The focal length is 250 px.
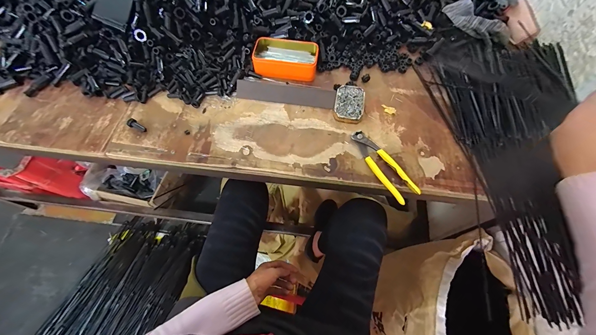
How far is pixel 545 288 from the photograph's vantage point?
39.4cm

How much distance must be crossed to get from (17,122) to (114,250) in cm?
74.1

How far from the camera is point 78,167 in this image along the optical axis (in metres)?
1.141

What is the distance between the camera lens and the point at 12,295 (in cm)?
102.0

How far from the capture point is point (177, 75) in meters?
0.572

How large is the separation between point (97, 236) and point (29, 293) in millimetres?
297

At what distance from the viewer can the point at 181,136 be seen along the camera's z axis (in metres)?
0.524

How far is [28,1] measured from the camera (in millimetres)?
618

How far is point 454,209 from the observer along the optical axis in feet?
2.763

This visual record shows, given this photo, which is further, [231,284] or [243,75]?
[243,75]

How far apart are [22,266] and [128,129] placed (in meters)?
1.070

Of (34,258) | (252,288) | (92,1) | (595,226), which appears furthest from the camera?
(34,258)

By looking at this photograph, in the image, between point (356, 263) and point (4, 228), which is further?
point (4, 228)

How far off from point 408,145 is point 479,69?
0.236 metres

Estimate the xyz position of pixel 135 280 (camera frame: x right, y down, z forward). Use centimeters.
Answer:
(-62.9, 43.9, 98.4)

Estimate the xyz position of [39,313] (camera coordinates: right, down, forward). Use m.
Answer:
(-1.011, 0.572, 0.995)

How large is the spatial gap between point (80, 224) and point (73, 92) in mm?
868

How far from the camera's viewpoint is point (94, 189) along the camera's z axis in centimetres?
101.0

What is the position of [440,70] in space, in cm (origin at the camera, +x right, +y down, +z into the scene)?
(32.4, -22.1, 57.8)

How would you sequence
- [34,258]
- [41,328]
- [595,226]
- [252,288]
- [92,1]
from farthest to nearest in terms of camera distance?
[34,258] > [41,328] > [92,1] > [252,288] > [595,226]

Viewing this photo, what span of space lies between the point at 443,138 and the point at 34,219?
1.613 m

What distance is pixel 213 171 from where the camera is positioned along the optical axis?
498 mm

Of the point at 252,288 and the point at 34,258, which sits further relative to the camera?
the point at 34,258
